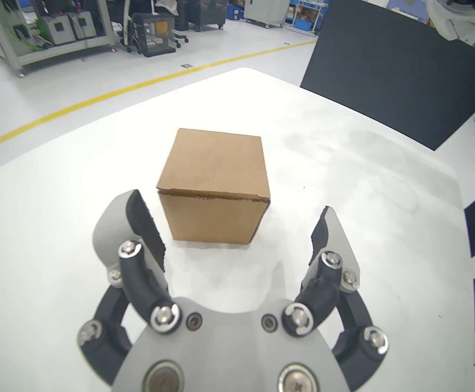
- Say how much deeper point x=333, y=162 sits than point x=196, y=285.
- Approx. 0.13 m
- Please determine whether point x=110, y=53 is closer to the camera than the carton at pixel x=212, y=193.
- No
- How far is point x=298, y=33 from where the picture was taken?
- Approx. 4.53 m
- Let me know the depth of point x=96, y=29.
- Approx. 2.01 m
- When you look at this photo, can you tell me which of the two, point x=351, y=13 or point x=194, y=78, is positioned farther away from the camera that took it?
- Point x=194, y=78
